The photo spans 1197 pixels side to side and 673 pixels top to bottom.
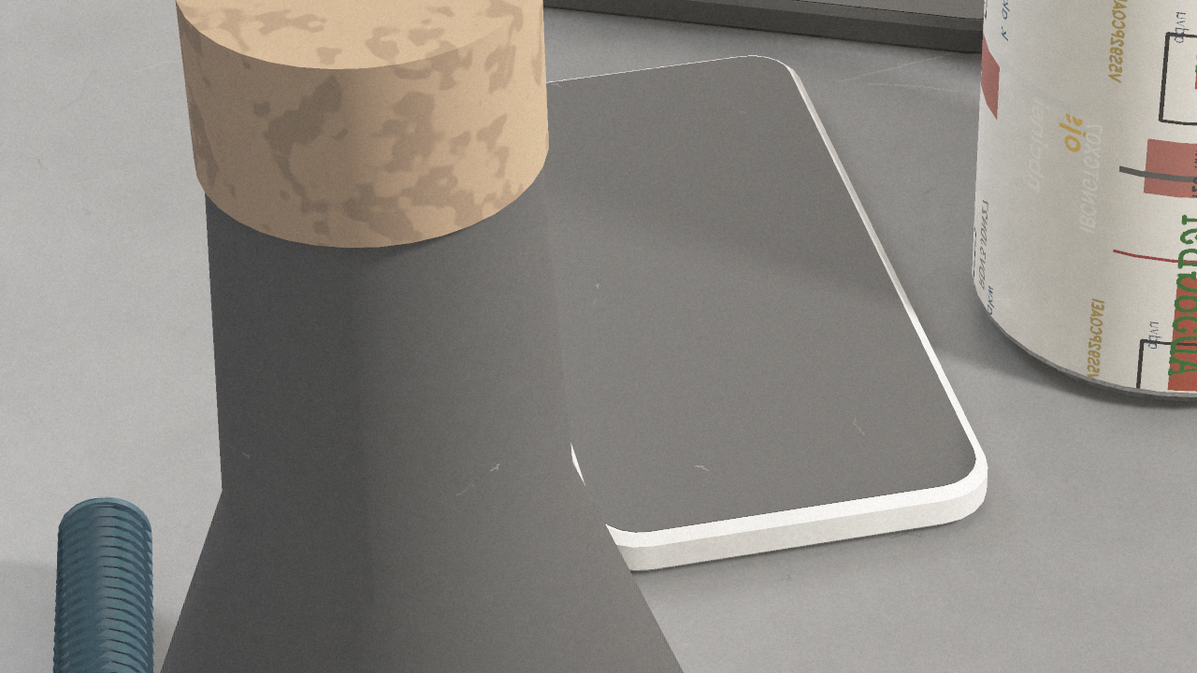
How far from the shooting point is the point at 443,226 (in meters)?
0.276

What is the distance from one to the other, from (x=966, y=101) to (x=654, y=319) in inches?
4.17

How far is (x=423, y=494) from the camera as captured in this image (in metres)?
0.291

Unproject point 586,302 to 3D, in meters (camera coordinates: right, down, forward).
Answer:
(-0.002, -0.006, 0.621)

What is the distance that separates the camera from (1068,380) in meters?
0.612

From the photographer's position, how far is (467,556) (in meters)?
0.296

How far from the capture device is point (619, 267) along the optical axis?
2.066 feet

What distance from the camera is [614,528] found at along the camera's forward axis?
0.569 meters

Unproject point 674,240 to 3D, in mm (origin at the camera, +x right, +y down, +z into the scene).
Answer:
(14, -18, 636)

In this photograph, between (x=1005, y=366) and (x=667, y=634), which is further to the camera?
(x=1005, y=366)

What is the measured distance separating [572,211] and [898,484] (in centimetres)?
10.1

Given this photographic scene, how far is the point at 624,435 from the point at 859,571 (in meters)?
0.049

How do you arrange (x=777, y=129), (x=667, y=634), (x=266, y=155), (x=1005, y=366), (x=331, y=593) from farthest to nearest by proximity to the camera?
(x=777, y=129), (x=1005, y=366), (x=667, y=634), (x=331, y=593), (x=266, y=155)

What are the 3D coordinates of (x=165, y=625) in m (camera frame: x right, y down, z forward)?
(-0.072, 0.048, 0.564)

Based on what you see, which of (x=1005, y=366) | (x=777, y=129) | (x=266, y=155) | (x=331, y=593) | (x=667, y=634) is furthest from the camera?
(x=777, y=129)

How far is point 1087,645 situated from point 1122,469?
1.85 inches

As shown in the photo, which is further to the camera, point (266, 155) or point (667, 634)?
point (667, 634)

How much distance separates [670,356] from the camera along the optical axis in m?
0.607

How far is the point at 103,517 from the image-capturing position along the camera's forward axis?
557 mm

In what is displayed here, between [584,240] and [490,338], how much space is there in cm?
35.2

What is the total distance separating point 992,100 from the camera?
1.959 feet

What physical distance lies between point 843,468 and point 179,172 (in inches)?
6.54
